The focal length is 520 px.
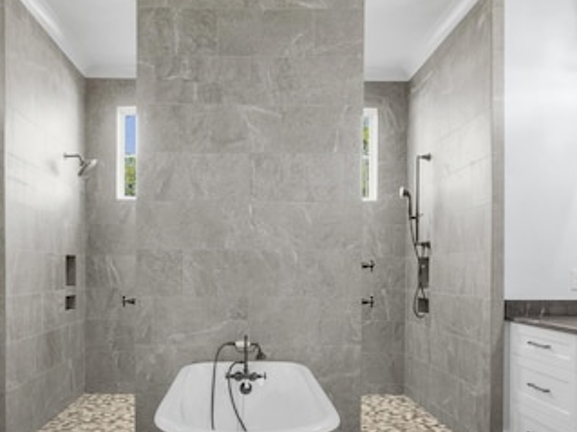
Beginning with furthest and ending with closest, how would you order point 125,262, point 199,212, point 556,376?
point 125,262
point 199,212
point 556,376

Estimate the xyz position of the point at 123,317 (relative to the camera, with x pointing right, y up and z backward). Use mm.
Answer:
(-1524, -948, -4695)

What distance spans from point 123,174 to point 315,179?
7.71 feet

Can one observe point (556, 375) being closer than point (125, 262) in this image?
Yes

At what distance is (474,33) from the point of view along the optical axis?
364 cm

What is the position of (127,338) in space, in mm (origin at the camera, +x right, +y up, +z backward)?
(-1480, -1139, -4640)

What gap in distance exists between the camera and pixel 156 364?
3093 mm

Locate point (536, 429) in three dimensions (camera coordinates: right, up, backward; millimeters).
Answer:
(1387, -1203, -2821)

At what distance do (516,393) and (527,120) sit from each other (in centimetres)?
167

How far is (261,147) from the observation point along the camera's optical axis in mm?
3274

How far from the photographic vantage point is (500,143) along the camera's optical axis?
3.31 meters

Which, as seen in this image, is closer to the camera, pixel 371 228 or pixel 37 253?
pixel 37 253

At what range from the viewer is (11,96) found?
3343mm

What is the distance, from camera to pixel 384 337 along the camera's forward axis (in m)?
4.72

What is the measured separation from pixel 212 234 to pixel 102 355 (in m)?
2.20

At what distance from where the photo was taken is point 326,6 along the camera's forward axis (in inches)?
134

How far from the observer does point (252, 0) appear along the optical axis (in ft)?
11.1

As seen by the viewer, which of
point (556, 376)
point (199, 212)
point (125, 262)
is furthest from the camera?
point (125, 262)

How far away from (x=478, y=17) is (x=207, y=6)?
68.9 inches

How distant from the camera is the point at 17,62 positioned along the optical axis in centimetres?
344

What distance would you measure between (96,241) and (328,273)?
253 cm

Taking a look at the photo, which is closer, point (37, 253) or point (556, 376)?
point (556, 376)

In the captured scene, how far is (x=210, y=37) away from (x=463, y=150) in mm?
1857
